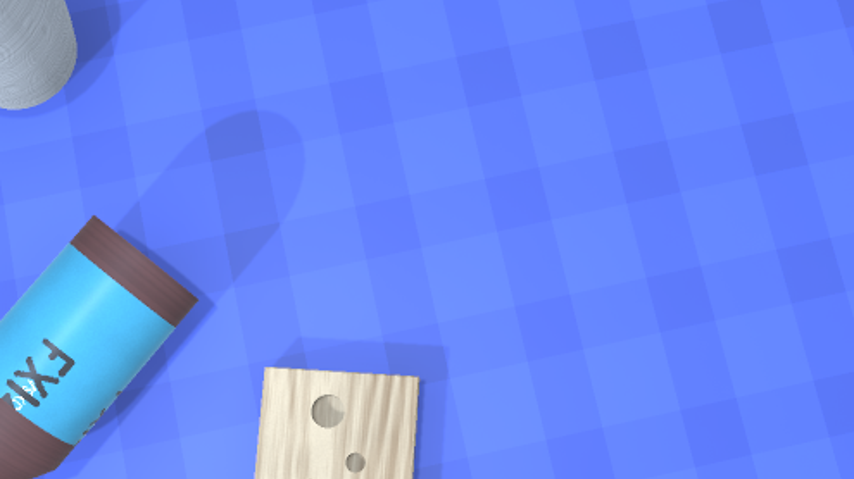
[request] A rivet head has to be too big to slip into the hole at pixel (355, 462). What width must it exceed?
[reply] around 8 mm
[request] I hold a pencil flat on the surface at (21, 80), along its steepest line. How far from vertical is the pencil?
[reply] around 7°
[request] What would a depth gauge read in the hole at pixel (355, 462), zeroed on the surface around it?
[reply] around 5 mm
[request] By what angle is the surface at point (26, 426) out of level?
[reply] around 33°
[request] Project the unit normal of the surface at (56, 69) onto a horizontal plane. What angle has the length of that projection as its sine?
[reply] around 81°
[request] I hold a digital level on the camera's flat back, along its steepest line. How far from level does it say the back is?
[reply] around 12°
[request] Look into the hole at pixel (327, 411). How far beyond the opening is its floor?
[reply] around 6 mm
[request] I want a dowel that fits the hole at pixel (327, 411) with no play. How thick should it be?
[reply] around 14 mm
